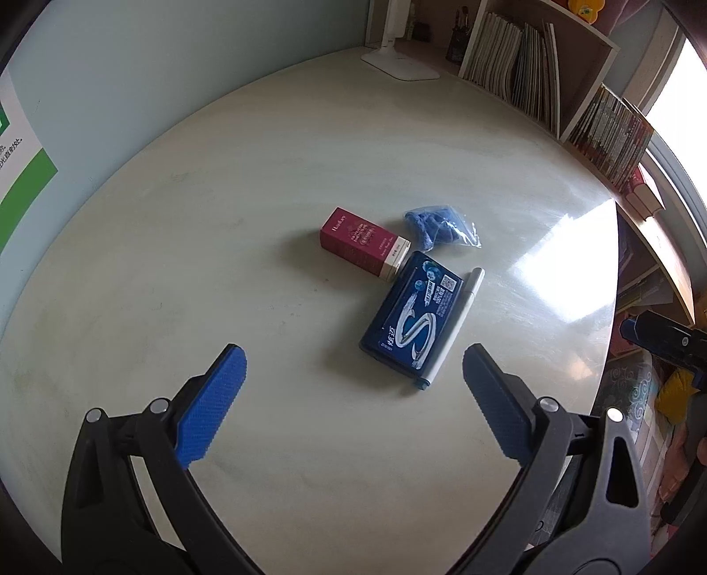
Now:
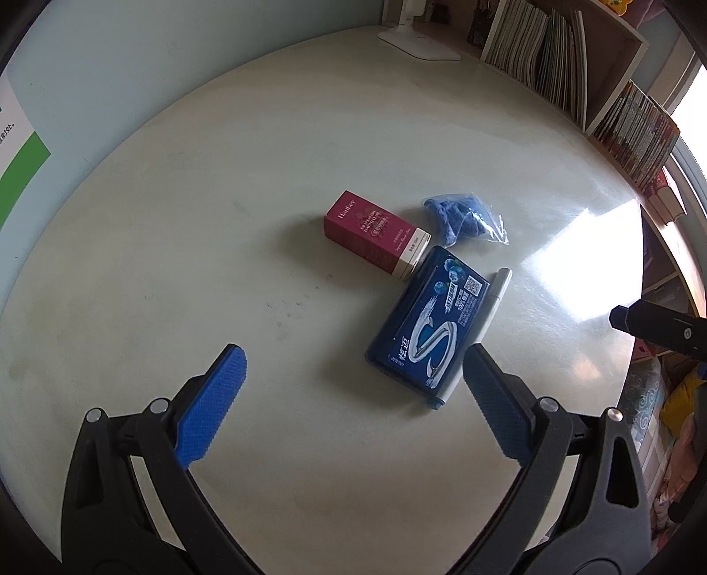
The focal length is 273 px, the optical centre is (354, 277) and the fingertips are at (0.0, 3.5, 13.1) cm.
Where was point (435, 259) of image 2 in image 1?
[415, 262]
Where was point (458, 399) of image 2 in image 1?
[442, 380]
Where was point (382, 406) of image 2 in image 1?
[375, 388]
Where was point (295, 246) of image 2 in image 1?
[295, 256]
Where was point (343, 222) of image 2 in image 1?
[336, 234]
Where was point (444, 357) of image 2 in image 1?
[426, 342]
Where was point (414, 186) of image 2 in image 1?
[397, 200]
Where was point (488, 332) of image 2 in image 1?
[465, 323]
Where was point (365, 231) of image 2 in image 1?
[355, 241]
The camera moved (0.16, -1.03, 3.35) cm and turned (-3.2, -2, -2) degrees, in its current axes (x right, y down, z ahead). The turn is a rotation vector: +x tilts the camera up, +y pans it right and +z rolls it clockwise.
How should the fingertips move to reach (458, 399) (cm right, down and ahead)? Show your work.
In image 1: (442, 380)
Lens distortion: too large to triangulate
Depth by eye ≈ 16.4 cm
Right of the camera ≈ 7.1 cm
Down from the camera ≈ 8.4 cm
From the fingertips = (right, down, depth) - fingertips = (7.1, 8.4, 16.4) - (0.0, 3.5, 13.1) = (7.1, 4.9, 3.3) cm
Between the fingers? no
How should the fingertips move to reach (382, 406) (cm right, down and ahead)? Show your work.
In image 1: (375, 388)
Lens distortion: too large to triangulate
Depth by eye ≈ 16.1 cm
Right of the camera ≈ 1.8 cm
Down from the camera ≈ 8.3 cm
From the fingertips = (right, down, depth) - fingertips = (1.8, 8.3, 16.1) - (0.0, 3.5, 13.1) = (1.8, 4.8, 3.0) cm
Between the fingers? no
